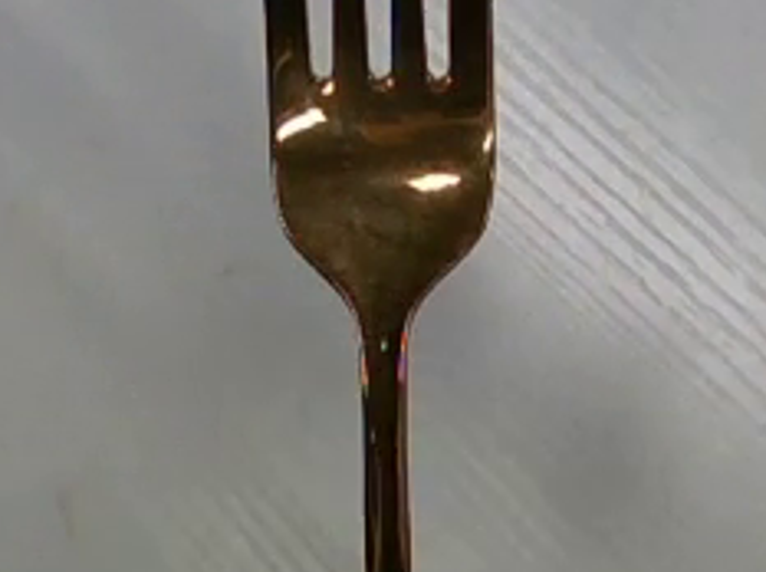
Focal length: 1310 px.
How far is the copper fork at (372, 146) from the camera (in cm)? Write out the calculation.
Actual size ≈ 2.2 cm
Edge pixels: (274, 151), (490, 142)
Size in the image = √((490 − 274)² + (151 − 142)²) = 216 px
Distance from the camera = focal length × actual size / size in the image = 1310 × 2.2 / 216 = 13.3 cm
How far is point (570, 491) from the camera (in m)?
0.260
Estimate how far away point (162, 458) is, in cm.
28.4
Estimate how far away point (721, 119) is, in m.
0.255
